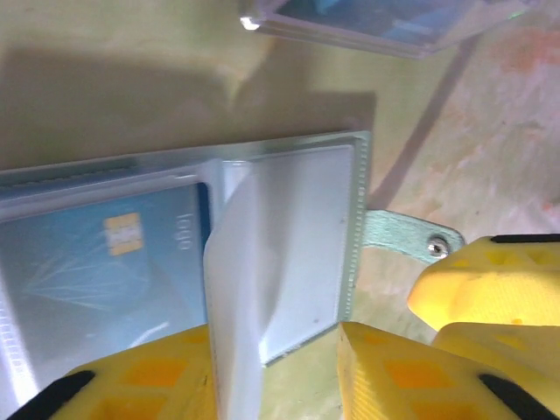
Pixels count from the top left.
teleop check: sideways distance from claw to the blue card at (x=96, y=262)? left by 0.049 m
image from the wrist: is it up or down to get on the blue card at (x=96, y=262) up
